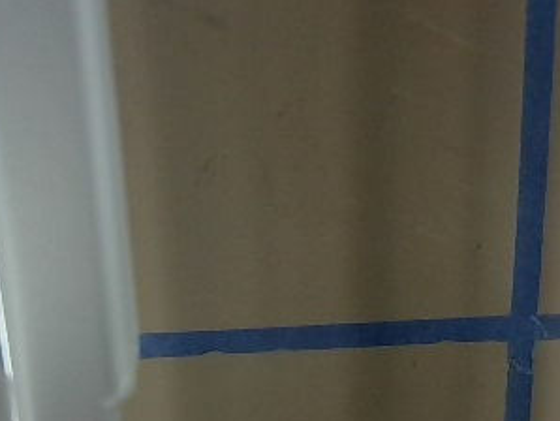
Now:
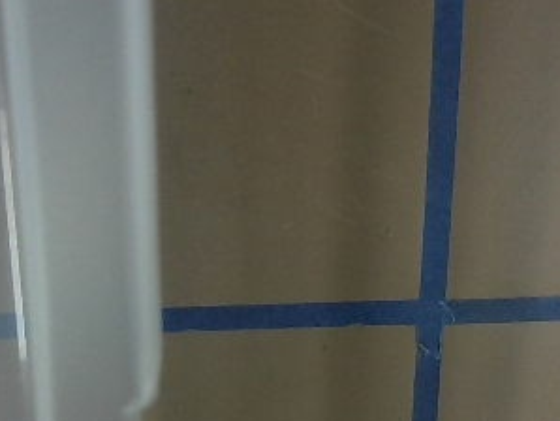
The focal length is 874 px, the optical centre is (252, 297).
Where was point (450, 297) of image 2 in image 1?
[541, 312]
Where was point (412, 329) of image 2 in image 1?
[504, 345]
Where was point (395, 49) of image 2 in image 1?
[486, 66]
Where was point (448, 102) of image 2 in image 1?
[539, 117]
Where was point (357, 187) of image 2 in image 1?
[448, 203]
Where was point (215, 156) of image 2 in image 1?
[305, 177]
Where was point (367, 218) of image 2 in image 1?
[458, 235]
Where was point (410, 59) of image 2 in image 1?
[501, 75]
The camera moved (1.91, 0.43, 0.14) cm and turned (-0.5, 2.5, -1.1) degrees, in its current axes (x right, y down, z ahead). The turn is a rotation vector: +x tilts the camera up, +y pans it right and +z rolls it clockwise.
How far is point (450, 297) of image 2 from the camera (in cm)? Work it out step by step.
Same point in image 1: (541, 312)
Lens distortion: small
With the camera's turn undone = (541, 312) rotated by (0.5, -2.5, 1.1) degrees = (499, 309)
Parallax in x = 499 − 450 = 49 px
Pixels from centre = 499 − 252 = 247 px
Depth = (focal length × move right − pixels from centre × move ahead) ÷ parallax = (874 × 1.91 − 247 × 0.14) ÷ 49 = (1669.34 − 34.58) ÷ 49 = 1634.76 ÷ 49 = 33.4 cm
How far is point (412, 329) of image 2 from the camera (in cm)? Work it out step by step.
Same point in image 1: (504, 345)
Lens distortion: small
With the camera's turn undone = (504, 345) rotated by (0.5, -2.5, 1.1) degrees = (462, 341)
Parallax in x = 462 − 412 = 50 px
Pixels from centre = 462 − 252 = 210 px
Depth = (focal length × move right − pixels from centre × move ahead) ÷ parallax = (874 × 1.91 − 210 × 0.14) ÷ 50 = (1669.34 − 29.4) ÷ 50 = 1639.94 ÷ 50 = 32.8 cm
